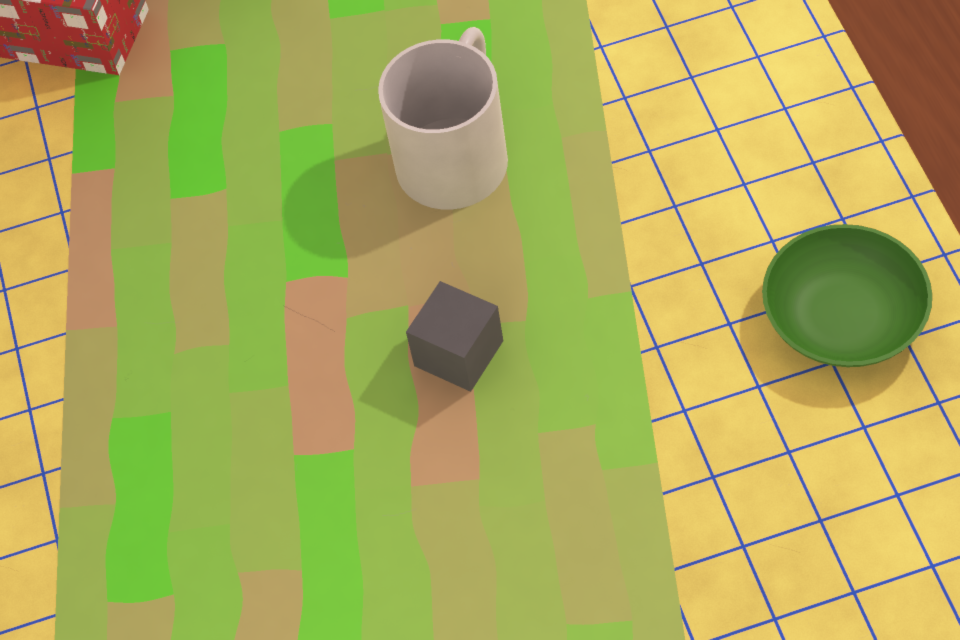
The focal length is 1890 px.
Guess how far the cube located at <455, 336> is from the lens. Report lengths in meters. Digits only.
1.24

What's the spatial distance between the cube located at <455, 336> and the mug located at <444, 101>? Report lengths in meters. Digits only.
0.21

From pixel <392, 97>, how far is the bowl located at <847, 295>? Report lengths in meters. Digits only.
0.34

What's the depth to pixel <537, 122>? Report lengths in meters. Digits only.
1.38

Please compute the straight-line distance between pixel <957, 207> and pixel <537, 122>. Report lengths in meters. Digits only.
0.89

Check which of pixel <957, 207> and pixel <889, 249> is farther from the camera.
pixel <957, 207>

